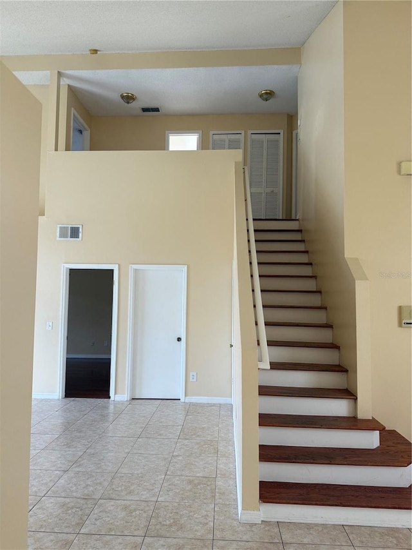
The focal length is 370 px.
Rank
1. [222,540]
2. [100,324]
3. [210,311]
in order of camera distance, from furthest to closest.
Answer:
1. [100,324]
2. [210,311]
3. [222,540]

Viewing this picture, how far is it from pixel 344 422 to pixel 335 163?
2532 millimetres

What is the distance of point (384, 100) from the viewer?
370cm

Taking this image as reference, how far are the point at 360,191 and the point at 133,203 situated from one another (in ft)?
10.1

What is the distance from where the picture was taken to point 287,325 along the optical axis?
3.89 meters

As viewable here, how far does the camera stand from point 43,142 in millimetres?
6270

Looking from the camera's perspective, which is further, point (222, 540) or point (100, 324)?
point (100, 324)

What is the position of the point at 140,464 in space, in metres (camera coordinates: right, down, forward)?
(-0.58, 1.67, 3.28)

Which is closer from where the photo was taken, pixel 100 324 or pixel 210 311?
pixel 210 311

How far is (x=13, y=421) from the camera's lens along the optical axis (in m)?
1.77

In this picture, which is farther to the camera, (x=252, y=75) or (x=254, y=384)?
(x=252, y=75)

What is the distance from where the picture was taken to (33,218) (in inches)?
77.0

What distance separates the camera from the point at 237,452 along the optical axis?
124 inches

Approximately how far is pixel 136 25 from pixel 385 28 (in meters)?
3.11

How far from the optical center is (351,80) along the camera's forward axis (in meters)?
3.71

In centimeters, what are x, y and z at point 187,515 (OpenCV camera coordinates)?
(-13, 165, 254)

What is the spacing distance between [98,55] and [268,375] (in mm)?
5306

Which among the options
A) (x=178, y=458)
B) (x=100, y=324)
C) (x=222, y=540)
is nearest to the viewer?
(x=222, y=540)

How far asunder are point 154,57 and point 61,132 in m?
1.84

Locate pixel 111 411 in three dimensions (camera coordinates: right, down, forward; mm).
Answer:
(-1209, 1741, 4746)

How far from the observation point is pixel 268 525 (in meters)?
2.44

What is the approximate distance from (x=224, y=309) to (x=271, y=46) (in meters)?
3.89

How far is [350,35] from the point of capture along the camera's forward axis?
3.78 m
